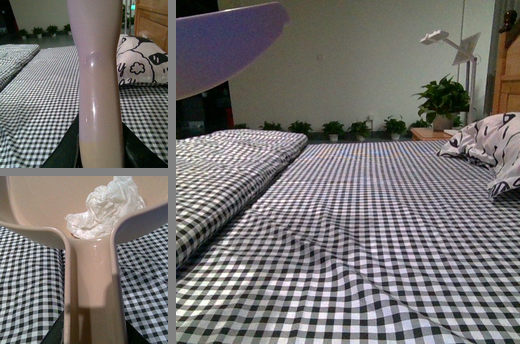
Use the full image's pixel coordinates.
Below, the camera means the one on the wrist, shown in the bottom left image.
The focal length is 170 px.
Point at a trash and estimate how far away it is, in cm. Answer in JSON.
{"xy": [107, 207], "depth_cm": 15.7}
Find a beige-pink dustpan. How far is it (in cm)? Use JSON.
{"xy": [33, 201], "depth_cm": 20.3}
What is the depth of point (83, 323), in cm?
8.8
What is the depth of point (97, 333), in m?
0.083
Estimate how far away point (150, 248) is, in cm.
55.6
